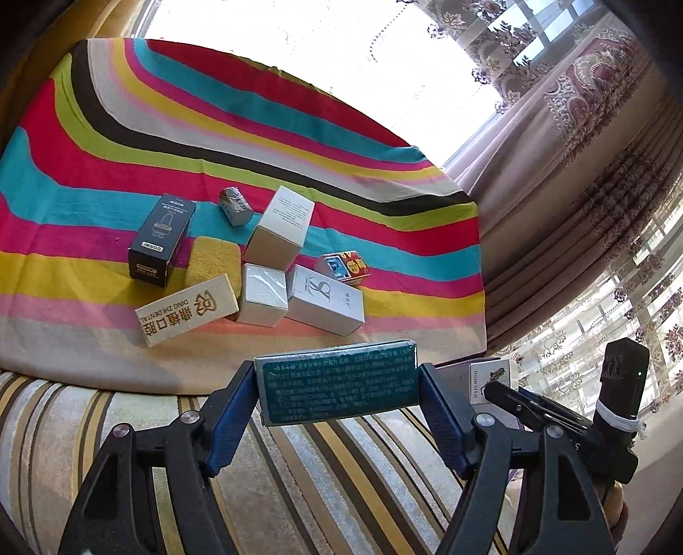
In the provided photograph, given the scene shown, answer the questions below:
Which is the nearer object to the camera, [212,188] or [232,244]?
[232,244]

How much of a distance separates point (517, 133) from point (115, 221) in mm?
789

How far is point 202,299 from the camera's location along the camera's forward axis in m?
0.175

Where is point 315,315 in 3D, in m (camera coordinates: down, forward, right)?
(0.020, 0.257, -0.021)

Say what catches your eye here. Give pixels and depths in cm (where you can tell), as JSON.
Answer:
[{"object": "red-and-blue pack", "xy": [343, 267], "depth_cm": 30.9}, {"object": "small foil-wrapped roll", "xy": [234, 206], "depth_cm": 27.2}, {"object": "rough yellow sponge", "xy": [214, 261], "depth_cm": 21.0}, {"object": "striped cloth", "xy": [106, 179]}, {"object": "long cream box", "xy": [187, 316], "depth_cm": 17.1}, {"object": "black carton", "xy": [162, 239], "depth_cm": 17.9}]

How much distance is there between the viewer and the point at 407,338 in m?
0.353

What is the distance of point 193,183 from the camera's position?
0.287 metres

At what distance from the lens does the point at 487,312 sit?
103.4cm

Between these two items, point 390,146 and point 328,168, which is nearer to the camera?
point 328,168

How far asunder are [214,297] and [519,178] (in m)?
0.663

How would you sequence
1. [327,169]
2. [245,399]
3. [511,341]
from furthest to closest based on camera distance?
[511,341] → [327,169] → [245,399]

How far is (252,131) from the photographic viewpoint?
18.00 inches

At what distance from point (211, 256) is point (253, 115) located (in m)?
0.444

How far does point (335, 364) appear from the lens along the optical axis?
0.103m

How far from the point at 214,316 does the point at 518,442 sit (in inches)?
7.71

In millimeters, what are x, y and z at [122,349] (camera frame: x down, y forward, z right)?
(41, 150, -164)

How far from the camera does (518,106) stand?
473 millimetres

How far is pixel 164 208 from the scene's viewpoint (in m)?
0.196
